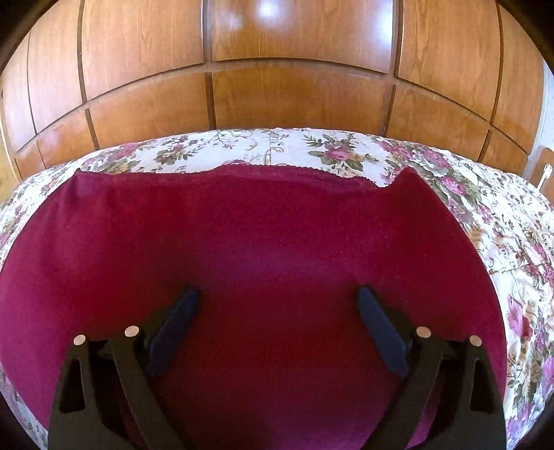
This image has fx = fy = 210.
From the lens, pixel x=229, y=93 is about 37.2 cm away.
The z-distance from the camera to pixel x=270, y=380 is 8.1 cm.
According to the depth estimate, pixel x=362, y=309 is 10.1 cm from the camera.
